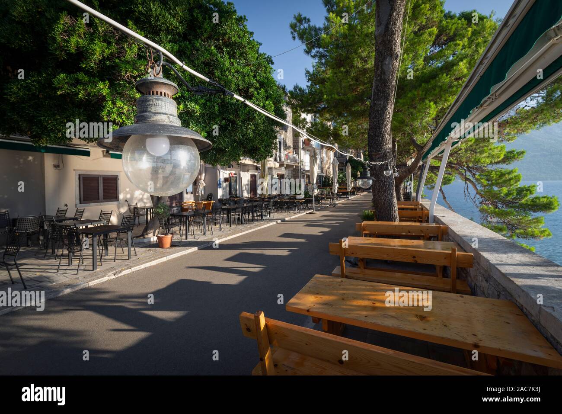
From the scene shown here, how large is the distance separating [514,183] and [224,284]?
1570cm

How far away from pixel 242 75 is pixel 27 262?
8.34 meters

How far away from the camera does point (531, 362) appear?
5.79ft

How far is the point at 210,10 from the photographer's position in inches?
360

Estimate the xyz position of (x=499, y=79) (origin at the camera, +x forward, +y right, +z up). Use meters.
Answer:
(2.27, 1.88, 1.09)

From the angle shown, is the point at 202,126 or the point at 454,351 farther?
the point at 202,126

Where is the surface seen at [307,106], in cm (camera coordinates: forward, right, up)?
(1396, 140, 528)

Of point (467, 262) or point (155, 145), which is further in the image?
point (467, 262)

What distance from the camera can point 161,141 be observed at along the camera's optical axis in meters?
1.25

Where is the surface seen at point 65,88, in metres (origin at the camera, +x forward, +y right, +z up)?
(6.37, -5.19, 2.86)

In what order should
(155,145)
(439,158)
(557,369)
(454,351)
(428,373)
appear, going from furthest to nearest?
(439,158)
(454,351)
(557,369)
(428,373)
(155,145)

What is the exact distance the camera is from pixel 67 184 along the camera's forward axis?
1096 centimetres

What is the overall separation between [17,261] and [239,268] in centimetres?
596

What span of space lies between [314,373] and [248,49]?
1085 cm

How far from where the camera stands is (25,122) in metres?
6.95

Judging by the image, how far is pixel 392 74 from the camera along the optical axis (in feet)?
22.9

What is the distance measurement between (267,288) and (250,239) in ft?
15.7

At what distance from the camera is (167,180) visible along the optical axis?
4.13ft

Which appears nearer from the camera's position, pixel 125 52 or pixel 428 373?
pixel 428 373

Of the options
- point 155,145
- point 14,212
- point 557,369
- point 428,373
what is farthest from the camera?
point 14,212

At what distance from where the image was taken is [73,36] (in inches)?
249

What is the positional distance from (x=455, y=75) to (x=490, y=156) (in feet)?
15.9

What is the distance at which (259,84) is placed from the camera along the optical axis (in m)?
9.97
